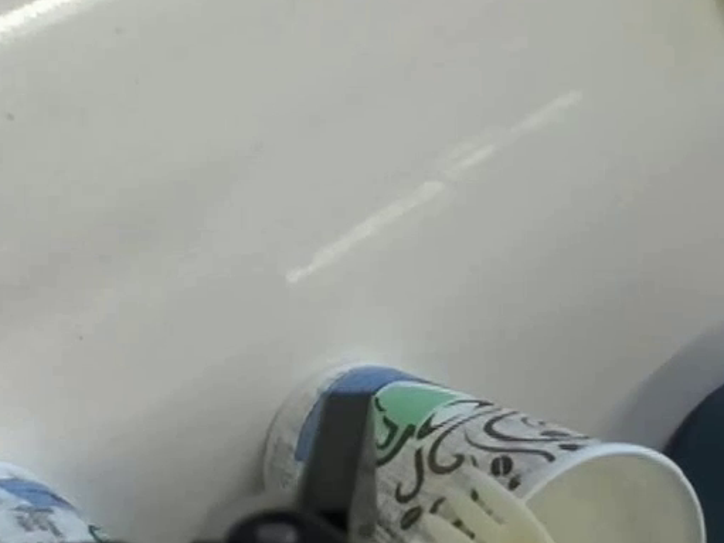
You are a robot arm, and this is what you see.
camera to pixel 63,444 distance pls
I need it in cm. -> Maybe 28.8 centimeters.
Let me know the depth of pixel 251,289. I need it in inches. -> It's 12.1 inches away.
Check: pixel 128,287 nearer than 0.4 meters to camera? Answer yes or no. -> Yes.
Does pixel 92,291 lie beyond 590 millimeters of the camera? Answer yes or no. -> No.
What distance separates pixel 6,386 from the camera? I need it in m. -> It's 0.277 meters away.
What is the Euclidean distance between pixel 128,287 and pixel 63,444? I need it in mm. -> Looks like 46 millimeters.
